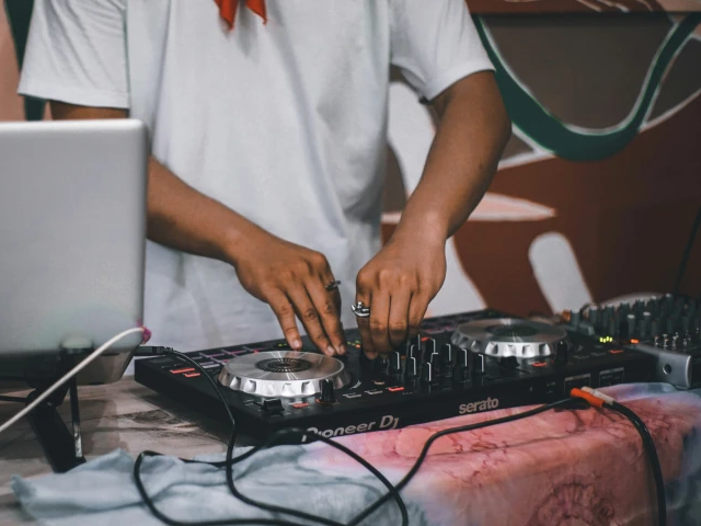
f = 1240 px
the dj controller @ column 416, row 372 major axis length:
489 mm
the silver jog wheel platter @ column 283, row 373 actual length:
114 mm
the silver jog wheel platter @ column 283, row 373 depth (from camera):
1071 mm
